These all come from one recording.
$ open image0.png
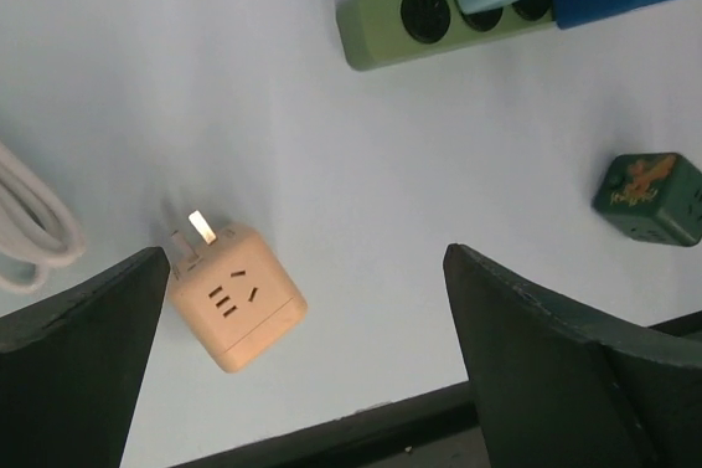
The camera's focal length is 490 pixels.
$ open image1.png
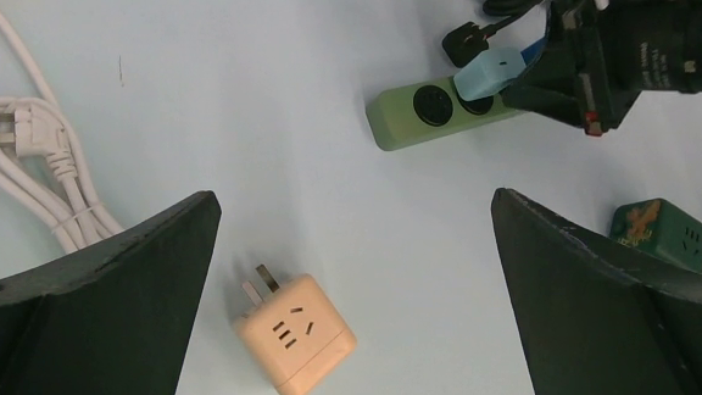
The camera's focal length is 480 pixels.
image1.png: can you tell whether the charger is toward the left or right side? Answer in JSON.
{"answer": "right"}
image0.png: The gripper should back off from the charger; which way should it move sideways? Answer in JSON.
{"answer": "right"}
